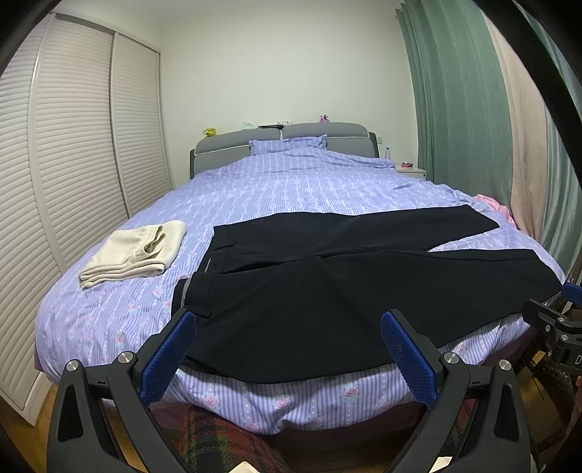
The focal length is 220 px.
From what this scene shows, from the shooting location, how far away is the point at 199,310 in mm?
326

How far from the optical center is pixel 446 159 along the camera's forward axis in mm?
1560

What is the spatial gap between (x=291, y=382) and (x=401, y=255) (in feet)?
0.98

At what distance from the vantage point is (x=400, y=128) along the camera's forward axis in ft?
6.75

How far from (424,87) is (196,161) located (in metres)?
2.49

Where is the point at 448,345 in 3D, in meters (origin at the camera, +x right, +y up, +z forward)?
(0.248, -0.151, 0.256)

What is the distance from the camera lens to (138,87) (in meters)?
1.49

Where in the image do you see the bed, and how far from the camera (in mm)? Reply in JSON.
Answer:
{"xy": [291, 189], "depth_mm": 952}

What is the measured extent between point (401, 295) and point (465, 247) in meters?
0.28

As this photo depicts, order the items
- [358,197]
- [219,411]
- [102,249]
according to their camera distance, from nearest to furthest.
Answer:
[219,411], [102,249], [358,197]

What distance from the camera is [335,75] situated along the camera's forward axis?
186.2 cm

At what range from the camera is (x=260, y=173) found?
1463 millimetres

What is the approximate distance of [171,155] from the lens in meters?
2.27

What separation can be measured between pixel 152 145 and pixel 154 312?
237.6 centimetres

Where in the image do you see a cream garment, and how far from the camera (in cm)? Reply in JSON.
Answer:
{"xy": [135, 255], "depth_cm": 47.4}

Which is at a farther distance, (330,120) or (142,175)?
(330,120)

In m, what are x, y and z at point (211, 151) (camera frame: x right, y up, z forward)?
(-0.763, 0.956, 2.001)

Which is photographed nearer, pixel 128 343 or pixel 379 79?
pixel 128 343

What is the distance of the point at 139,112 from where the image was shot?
1606mm
